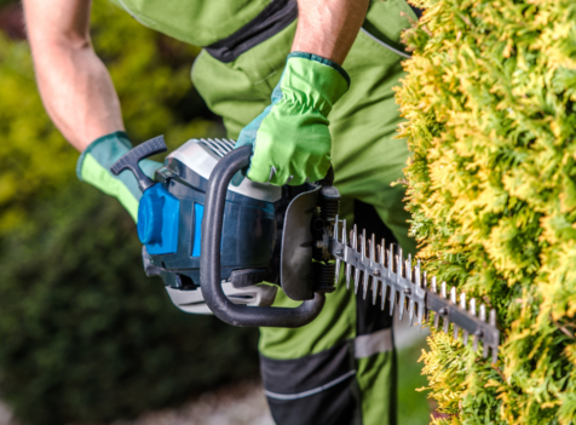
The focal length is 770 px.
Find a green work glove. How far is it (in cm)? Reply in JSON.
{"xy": [295, 124], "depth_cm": 119.3}
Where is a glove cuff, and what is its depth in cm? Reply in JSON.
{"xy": [311, 82], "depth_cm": 118.6}
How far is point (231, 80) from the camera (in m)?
1.617
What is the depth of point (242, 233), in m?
1.212
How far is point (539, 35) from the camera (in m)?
0.947
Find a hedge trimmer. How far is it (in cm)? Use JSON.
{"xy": [275, 246], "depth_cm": 123.9}
